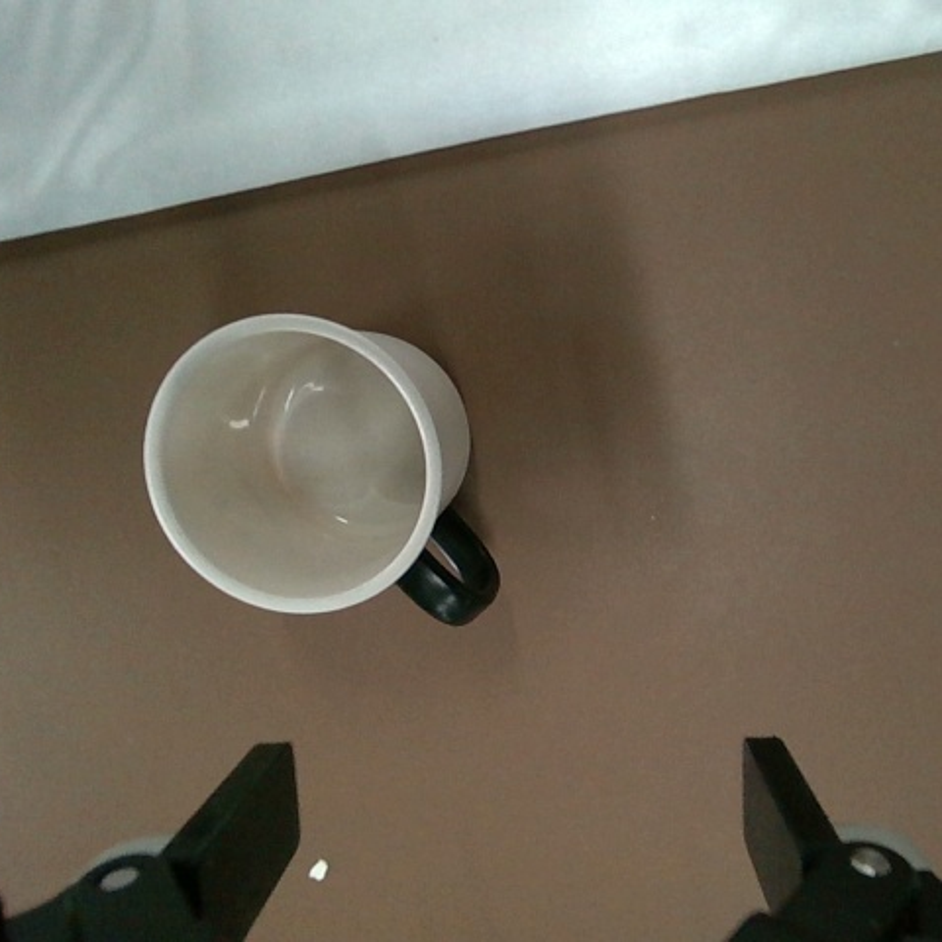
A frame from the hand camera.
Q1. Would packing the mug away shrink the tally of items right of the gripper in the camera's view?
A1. no

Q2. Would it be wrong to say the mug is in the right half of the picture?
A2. yes

